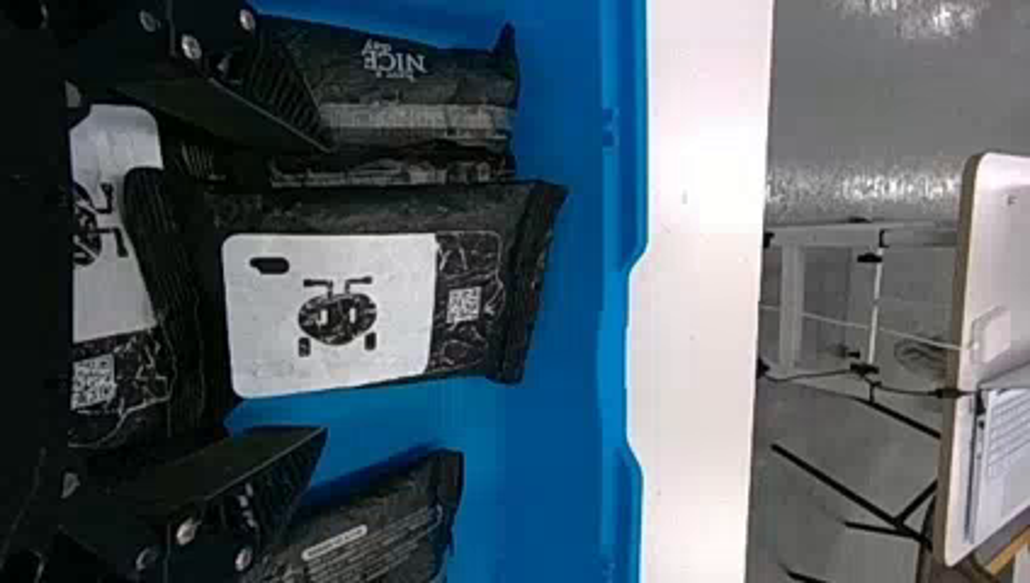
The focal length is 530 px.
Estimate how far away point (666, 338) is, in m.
0.320
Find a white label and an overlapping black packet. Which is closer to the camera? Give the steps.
White label: pixel (115, 144), depth ≈ 14.8 cm
Overlapping black packet: pixel (416, 100), depth ≈ 19.5 cm
Depths: 14.8 < 19.5
Closer to the camera: white label
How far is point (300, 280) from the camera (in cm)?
17.3
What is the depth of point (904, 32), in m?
1.874
